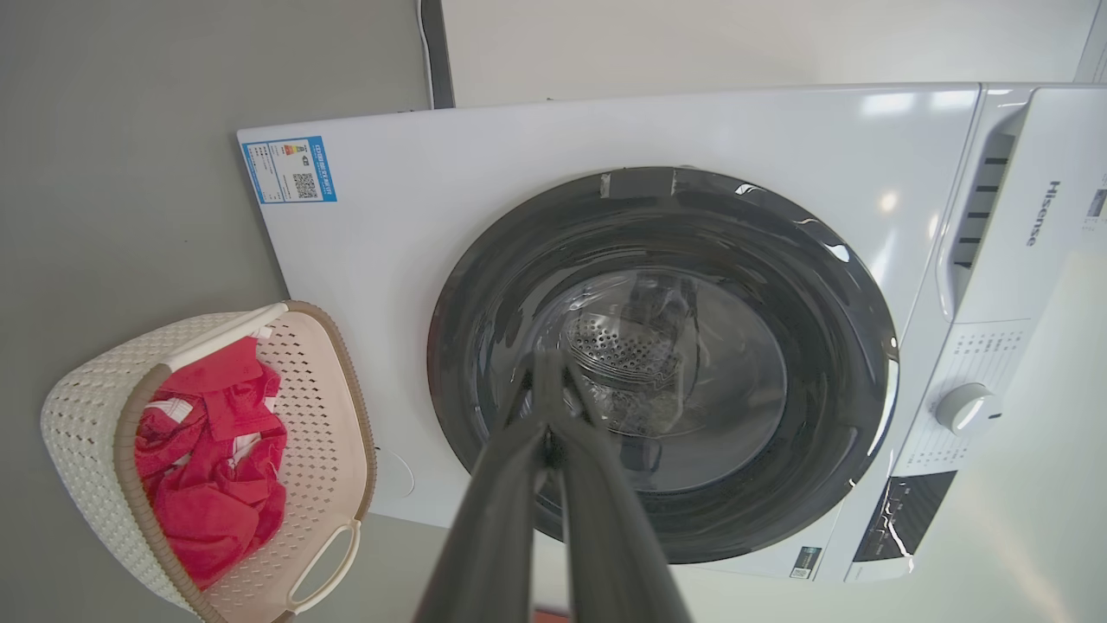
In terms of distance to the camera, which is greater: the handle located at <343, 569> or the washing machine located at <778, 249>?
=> handle
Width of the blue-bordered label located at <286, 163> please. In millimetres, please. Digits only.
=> 64
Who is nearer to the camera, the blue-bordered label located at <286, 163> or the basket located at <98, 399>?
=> basket
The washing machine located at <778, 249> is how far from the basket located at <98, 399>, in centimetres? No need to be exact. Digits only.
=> 53
